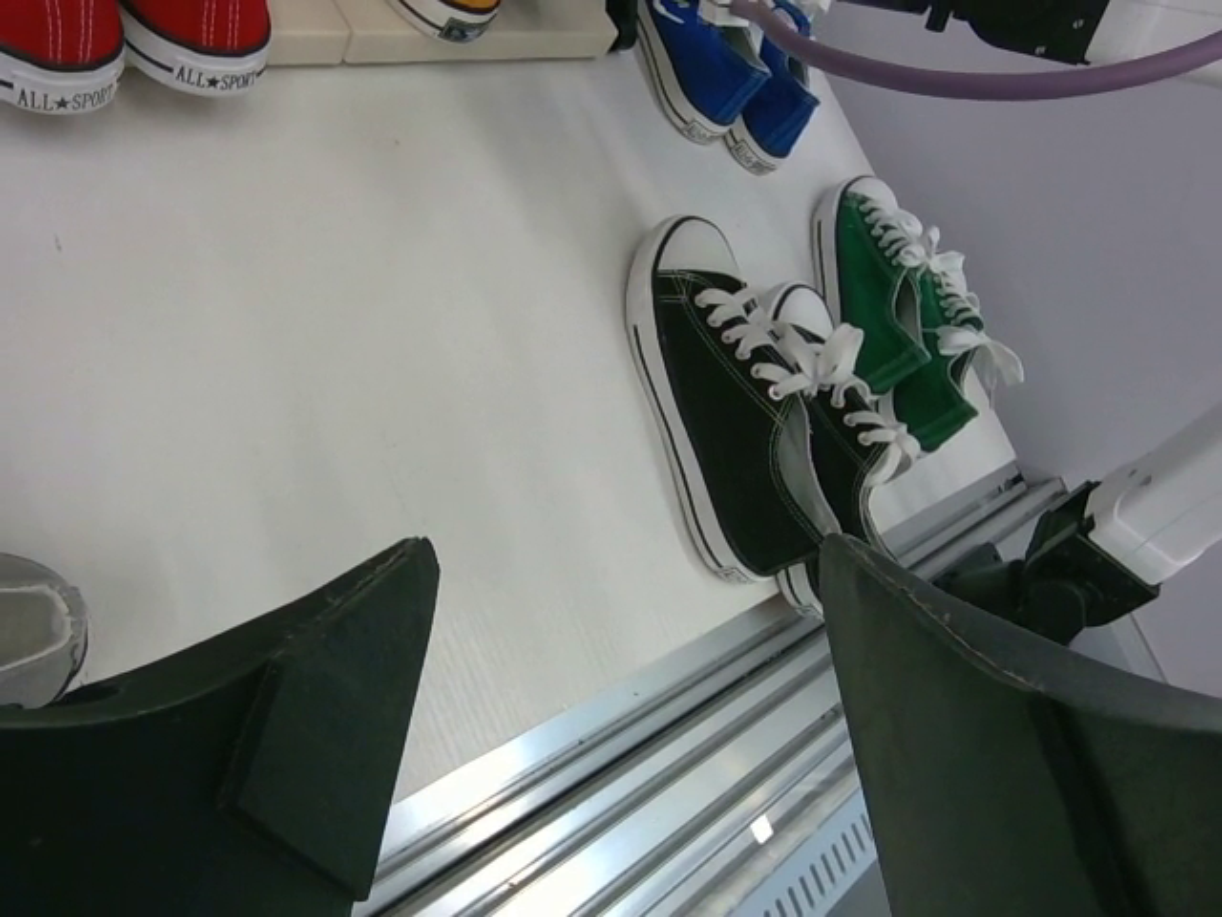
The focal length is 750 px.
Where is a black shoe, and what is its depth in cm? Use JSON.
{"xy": [711, 363], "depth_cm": 46.3}
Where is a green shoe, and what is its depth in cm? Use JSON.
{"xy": [867, 243], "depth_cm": 63.9}
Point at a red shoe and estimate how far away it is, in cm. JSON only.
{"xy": [197, 46], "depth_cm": 31.7}
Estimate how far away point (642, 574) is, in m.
0.432
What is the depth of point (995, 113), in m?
0.757
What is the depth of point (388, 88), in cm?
45.0
